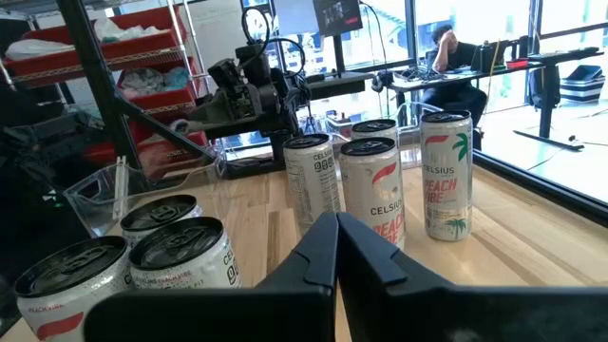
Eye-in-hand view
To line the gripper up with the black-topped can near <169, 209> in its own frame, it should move 11.7 centimeters to the left and 5.3 centimeters down.
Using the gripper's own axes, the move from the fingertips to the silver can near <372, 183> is 4.8 centimeters to the right, 5.5 centimeters down and 16.7 centimeters forward.
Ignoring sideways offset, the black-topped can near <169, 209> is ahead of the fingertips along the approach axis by 11.2 centimeters.
